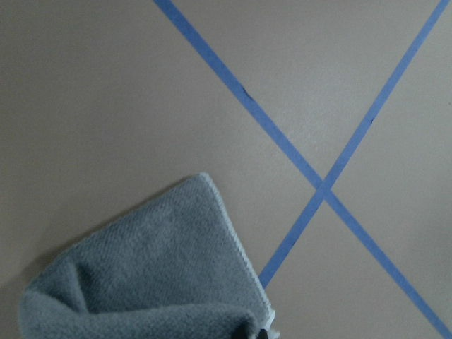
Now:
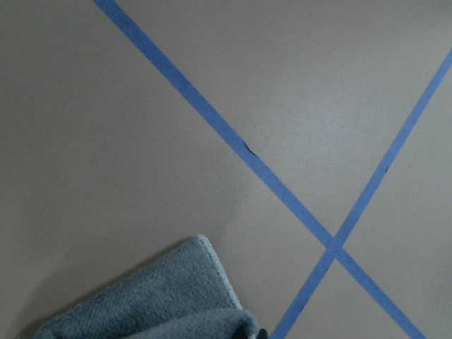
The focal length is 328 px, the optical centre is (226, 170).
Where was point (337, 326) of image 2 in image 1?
[326, 261]
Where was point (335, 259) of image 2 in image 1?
[324, 200]
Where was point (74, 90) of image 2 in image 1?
[83, 26]
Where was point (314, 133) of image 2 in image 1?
[307, 83]
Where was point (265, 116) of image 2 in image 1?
[262, 63]
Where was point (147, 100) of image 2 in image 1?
[152, 41]
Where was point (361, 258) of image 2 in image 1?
[348, 201]
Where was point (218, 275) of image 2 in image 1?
[219, 207]
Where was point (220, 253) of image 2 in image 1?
[221, 189]
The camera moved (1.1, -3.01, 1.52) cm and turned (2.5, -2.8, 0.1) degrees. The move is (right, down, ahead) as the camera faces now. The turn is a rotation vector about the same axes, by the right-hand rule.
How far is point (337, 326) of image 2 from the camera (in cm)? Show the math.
In image 1: (326, 261)
Lens distortion: small
Corrected for the turn = (326, 261) rotated by (-2.5, 2.8, -0.1) degrees = (345, 278)
Parallax in y = 278 - 326 = -48 px
Pixels from centre = 278 - 170 = 108 px
Depth = (focal length · move down - pixels from centre · move ahead) / parallax = (328 · (-3.01) - 108 · 1.52) / (-48) = (-987.28 - 164.16) / (-48) = -1151.44 / (-48) = 24.0 cm
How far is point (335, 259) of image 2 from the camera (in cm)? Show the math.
In image 1: (324, 200)
Lens distortion: small
Corrected for the turn = (324, 200) rotated by (-2.5, 2.8, -0.1) degrees = (342, 215)
Parallax in y = 215 - 259 = -44 px
Pixels from centre = 215 - 170 = 45 px
Depth = (focal length · move down - pixels from centre · move ahead) / parallax = (328 · (-3.01) - 45 · 1.52) / (-44) = (-987.28 - 68.4) / (-44) = -1055.68 / (-44) = 24.0 cm
